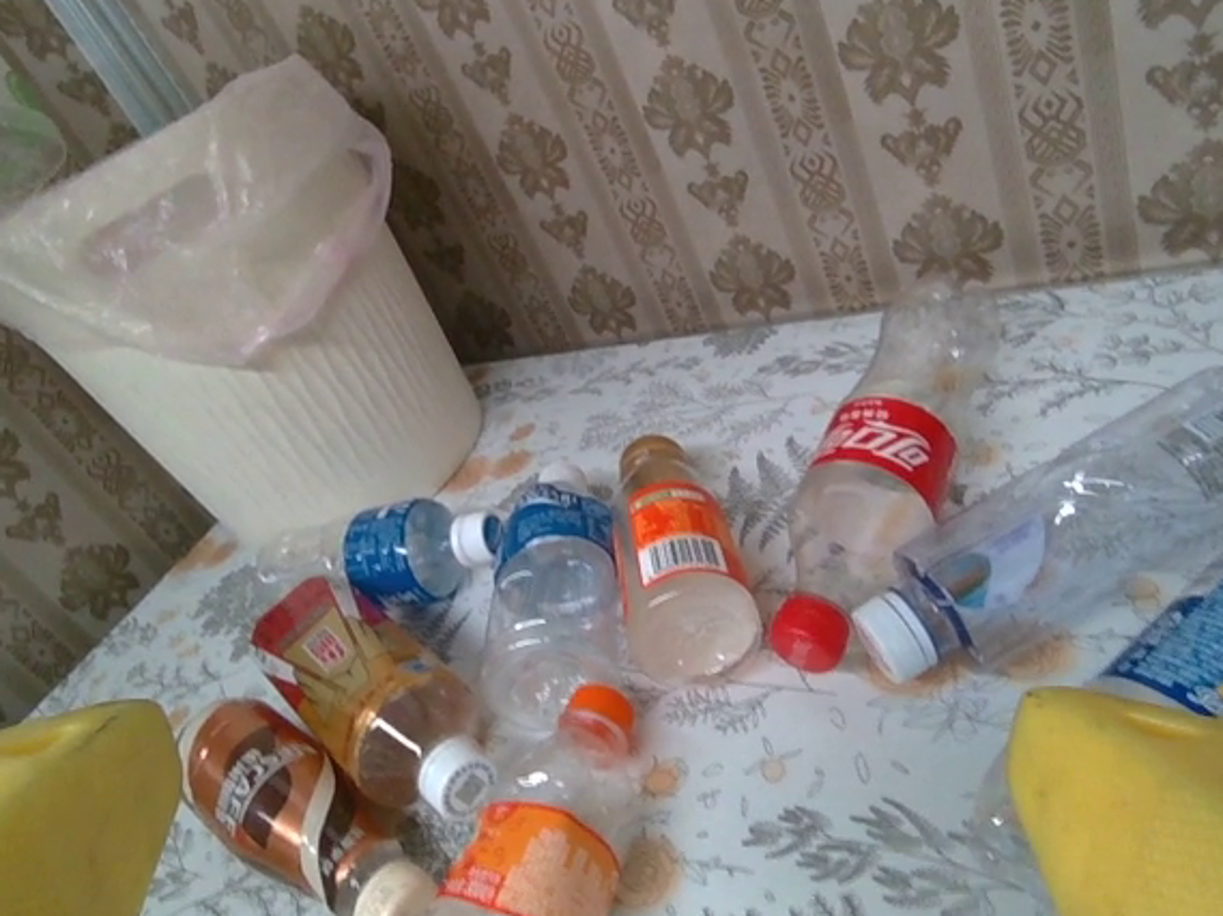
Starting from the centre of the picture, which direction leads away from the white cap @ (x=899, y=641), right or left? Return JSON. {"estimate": "left"}
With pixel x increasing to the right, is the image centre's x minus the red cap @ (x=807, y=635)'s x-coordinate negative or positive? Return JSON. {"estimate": "negative"}
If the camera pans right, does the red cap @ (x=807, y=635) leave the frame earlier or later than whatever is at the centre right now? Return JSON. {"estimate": "later"}
